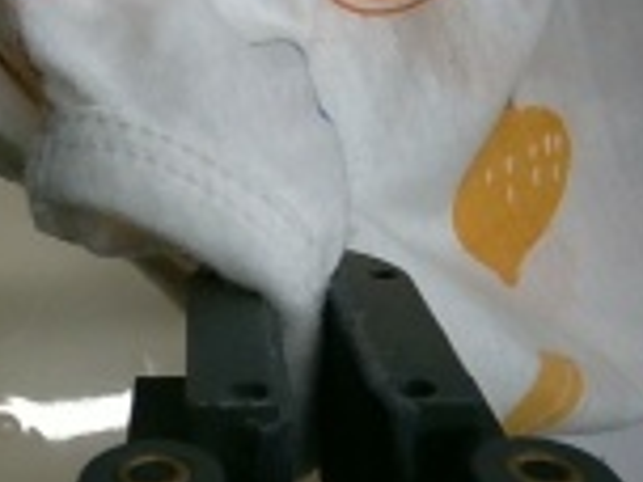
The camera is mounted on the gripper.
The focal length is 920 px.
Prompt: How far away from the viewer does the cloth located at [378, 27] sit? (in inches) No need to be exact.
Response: 6 in

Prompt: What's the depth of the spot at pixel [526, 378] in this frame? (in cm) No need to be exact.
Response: 15 cm

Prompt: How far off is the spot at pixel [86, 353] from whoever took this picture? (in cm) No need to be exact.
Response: 27 cm

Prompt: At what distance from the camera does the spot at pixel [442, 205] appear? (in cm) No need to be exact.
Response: 16 cm

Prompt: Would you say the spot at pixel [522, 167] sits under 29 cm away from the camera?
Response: yes

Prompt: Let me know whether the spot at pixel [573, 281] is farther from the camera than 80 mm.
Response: yes

